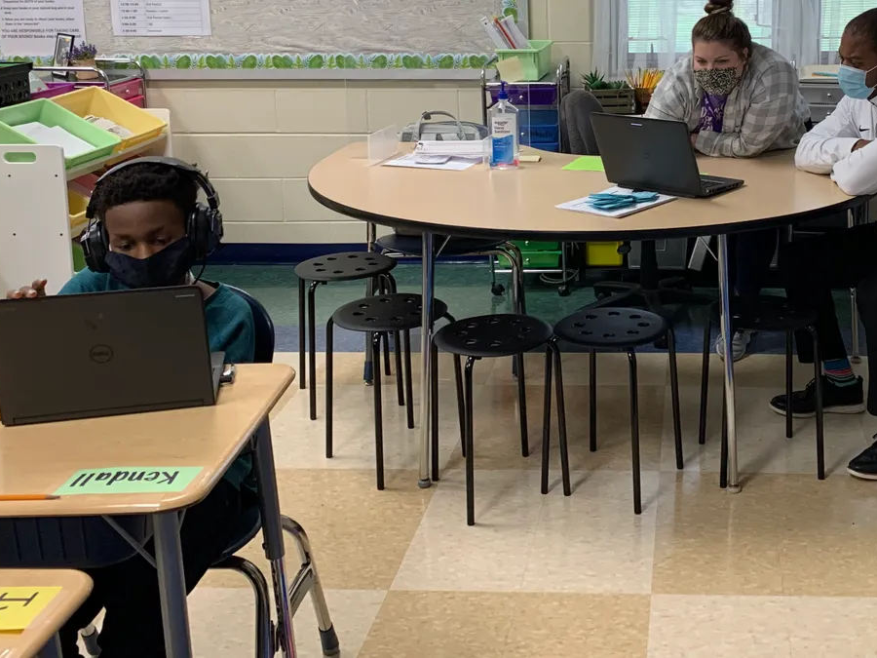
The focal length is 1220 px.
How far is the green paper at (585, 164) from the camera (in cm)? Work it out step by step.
Endpoints: (562, 167), (603, 167)
Physical size ≈ 12.3 cm
Size in pixels = 603 − 562 = 41 px
Depth = focal length × physical size / size in pixels = 1220 × 12.3 / 41 = 366.0 cm
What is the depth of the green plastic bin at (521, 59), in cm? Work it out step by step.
Endpoints: (496, 61), (551, 61)
Physical size ≈ 21.6 cm
Size in pixels = 551 − 496 = 55 px
Depth = focal length × physical size / size in pixels = 1220 × 21.6 / 55 = 479.1 cm
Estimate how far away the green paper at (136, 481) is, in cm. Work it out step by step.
Endpoints: (64, 482), (194, 478)
Physical size ≈ 16.7 cm
Size in pixels = √((194 − 64)² + (482 − 478)²) = 130 px
Depth = focal length × physical size / size in pixels = 1220 × 16.7 / 130 = 156.7 cm
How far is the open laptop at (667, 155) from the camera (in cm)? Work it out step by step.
Endpoints: (601, 160), (743, 181)
Physical size ≈ 37.3 cm
Size in pixels = √((743 − 601)² + (181 − 160)²) = 144 px
Depth = focal length × physical size / size in pixels = 1220 × 37.3 / 144 = 316.0 cm
